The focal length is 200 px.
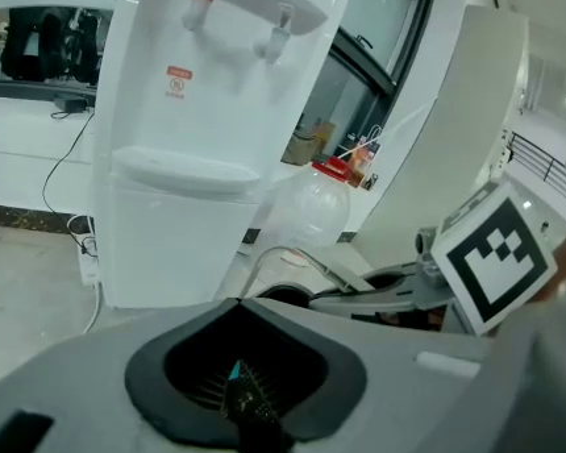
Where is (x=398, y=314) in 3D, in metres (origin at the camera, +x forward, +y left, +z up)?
(0.141, -0.087, -0.066)

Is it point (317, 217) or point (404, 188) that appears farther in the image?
point (404, 188)

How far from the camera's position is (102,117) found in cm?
15.9

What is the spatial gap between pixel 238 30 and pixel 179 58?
9.3cm

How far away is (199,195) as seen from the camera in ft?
1.007

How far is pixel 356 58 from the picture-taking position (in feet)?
2.848

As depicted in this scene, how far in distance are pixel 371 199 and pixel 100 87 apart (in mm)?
1395

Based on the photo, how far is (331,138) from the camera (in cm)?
144.3

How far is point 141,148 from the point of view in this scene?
0.230m

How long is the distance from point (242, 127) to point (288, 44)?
15.2 cm

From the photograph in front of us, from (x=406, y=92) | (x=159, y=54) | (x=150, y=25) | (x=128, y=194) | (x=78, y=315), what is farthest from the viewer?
(x=406, y=92)

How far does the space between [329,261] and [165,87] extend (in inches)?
11.92

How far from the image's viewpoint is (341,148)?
997 mm

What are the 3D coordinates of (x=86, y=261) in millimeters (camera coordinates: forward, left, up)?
(411, 570, -126)

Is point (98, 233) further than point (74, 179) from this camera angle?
No

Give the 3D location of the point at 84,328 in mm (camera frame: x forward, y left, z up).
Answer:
(327, 479, -286)

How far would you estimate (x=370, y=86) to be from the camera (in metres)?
1.158

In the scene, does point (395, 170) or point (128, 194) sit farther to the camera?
point (395, 170)

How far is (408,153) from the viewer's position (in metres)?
1.129

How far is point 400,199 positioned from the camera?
1204 mm

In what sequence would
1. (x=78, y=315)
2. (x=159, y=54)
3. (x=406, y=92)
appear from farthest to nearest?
1. (x=406, y=92)
2. (x=78, y=315)
3. (x=159, y=54)

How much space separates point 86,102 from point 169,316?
745mm

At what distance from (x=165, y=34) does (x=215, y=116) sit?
0.137 meters
